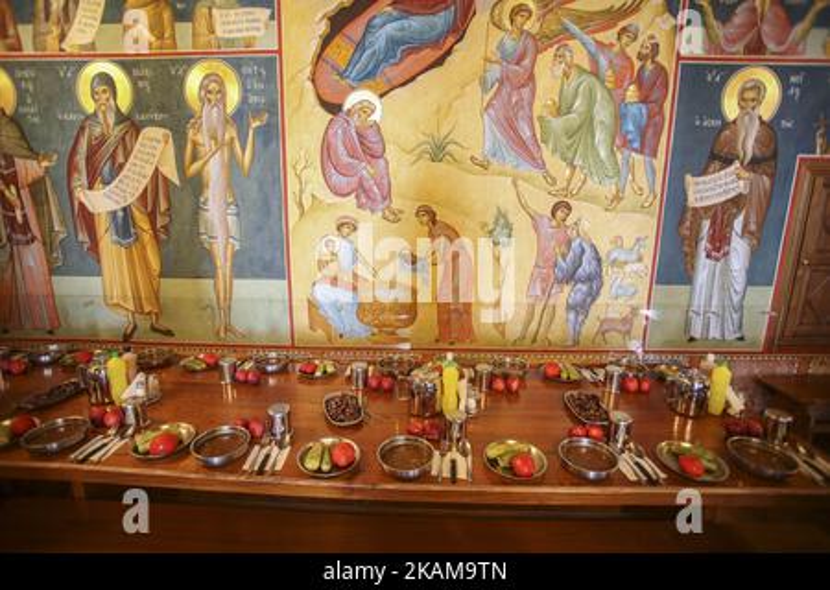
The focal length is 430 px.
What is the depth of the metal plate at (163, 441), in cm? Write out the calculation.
Endpoints: (130, 450), (196, 432)
True span ≈ 39.2 cm
Span in pixels = √((196 − 130)² + (450 − 432)²) = 68 px
Depth = focal length × true span ÷ span in pixels = 430 × 39.2 ÷ 68 = 247.9 cm
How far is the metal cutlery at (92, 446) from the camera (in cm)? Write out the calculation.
Endpoints: (72, 461), (113, 431)
True span ≈ 27.6 cm
Span in pixels = √((113 − 72)² + (461 − 431)²) = 51 px
Depth = focal length × true span ÷ span in pixels = 430 × 27.6 ÷ 51 = 232.7 cm
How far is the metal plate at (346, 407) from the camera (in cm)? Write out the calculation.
Endpoints: (322, 409), (365, 409)
True span ≈ 27.2 cm
Span in pixels = 365 − 322 = 43 px
Depth = focal length × true span ÷ span in pixels = 430 × 27.2 ÷ 43 = 272.0 cm
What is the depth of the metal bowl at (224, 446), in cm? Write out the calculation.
Endpoints: (192, 455), (250, 434)
True span ≈ 34.3 cm
Span in pixels = √((250 − 192)² + (455 − 434)²) = 62 px
Depth = focal length × true span ÷ span in pixels = 430 × 34.3 ÷ 62 = 237.9 cm
